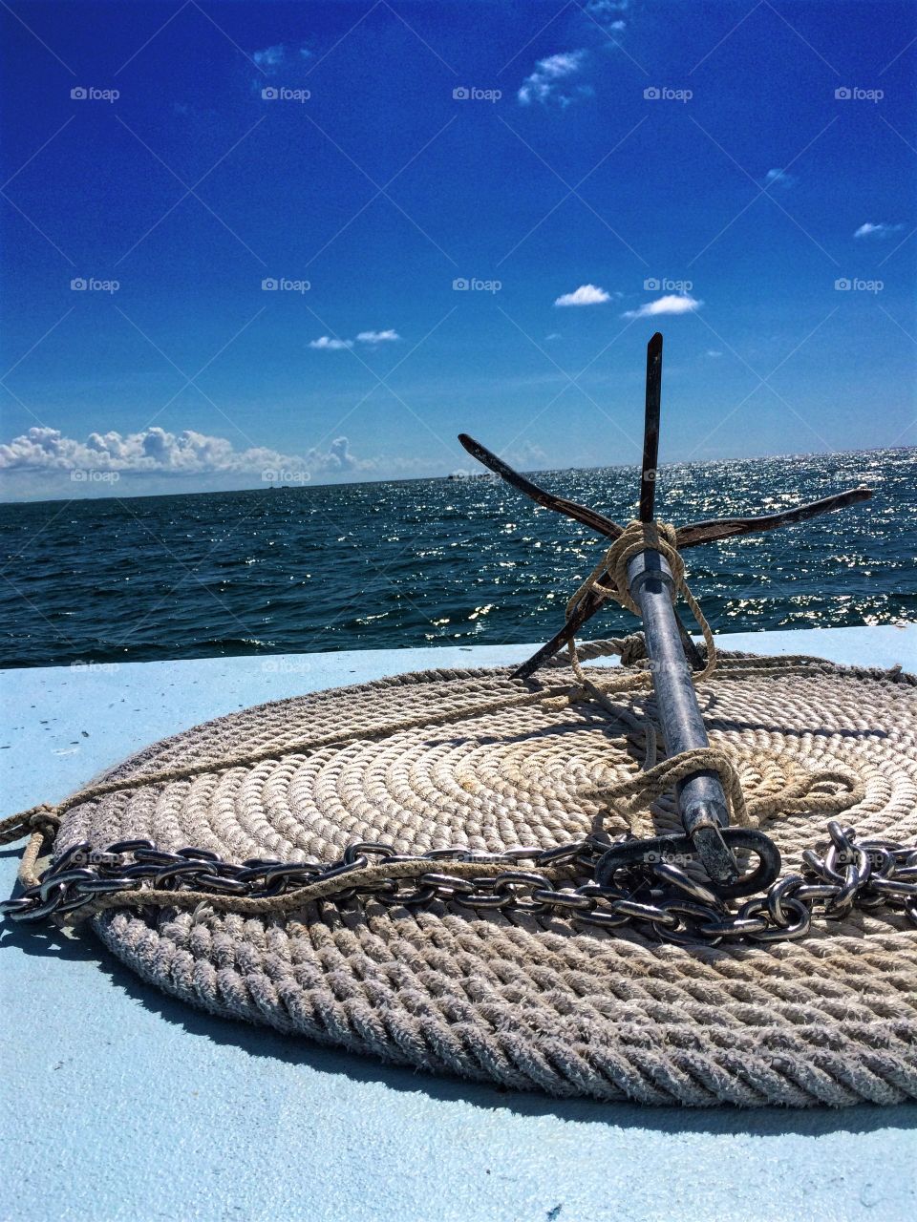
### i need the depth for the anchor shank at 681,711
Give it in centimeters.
It's about 118.3 cm away.

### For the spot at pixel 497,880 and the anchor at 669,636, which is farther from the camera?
The anchor at 669,636 is the more distant one.

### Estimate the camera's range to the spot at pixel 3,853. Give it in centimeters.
I'd estimate 129.4 cm.

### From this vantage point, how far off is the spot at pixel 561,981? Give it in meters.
It's about 0.985 m away.

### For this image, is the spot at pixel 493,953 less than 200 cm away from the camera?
yes

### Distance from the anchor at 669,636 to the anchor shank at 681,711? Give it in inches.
I get 6.0 in.

